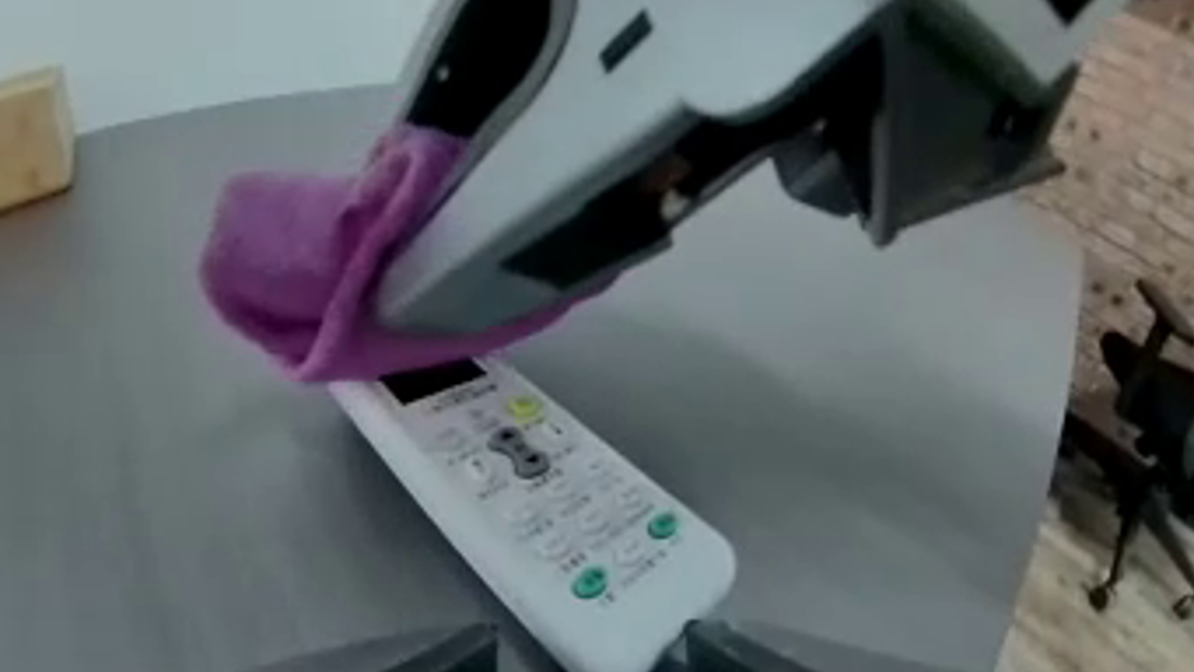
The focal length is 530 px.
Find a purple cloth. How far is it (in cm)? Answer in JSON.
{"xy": [295, 260], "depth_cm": 12.6}
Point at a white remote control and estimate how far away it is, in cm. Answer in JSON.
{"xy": [582, 547], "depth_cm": 10.0}
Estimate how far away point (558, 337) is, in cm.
21.3
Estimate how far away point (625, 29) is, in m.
0.087
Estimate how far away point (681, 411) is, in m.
0.186
